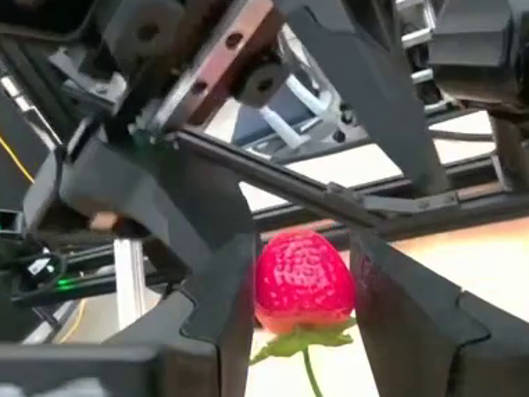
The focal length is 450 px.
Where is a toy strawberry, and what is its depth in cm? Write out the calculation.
Position in the image: (304, 304)
Endpoints: (262, 323), (349, 327)
Apparent span = √((349 − 262)² + (327 − 323)²) = 87 px
Physical span ≈ 2.0 cm
Depth = focal length × physical span ÷ apparent span = 450 × 2.0 ÷ 87 = 10.3 cm
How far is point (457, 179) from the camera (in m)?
0.392
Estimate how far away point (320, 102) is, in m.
1.978
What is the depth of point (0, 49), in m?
0.366
